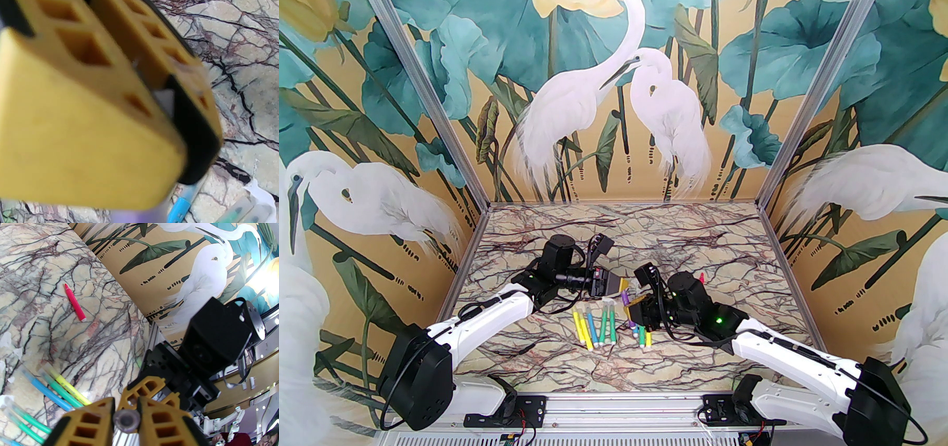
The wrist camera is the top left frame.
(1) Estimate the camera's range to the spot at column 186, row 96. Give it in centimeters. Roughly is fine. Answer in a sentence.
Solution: The spot at column 186, row 96 appears at a camera distance of 7 centimeters.
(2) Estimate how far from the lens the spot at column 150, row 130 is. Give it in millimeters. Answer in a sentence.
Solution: The range from the camera to the spot at column 150, row 130 is 50 millimeters.
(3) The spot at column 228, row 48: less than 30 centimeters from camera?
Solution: No
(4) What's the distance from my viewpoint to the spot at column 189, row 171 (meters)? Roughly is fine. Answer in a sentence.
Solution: The spot at column 189, row 171 appears at a camera distance of 0.07 meters.
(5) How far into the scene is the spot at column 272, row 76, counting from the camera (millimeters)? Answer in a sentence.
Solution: From the lens, the spot at column 272, row 76 is about 337 millimeters away.
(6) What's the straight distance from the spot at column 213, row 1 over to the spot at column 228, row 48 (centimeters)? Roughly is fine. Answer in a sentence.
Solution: The segment joining the spot at column 213, row 1 and the spot at column 228, row 48 has a length of 15 centimeters.
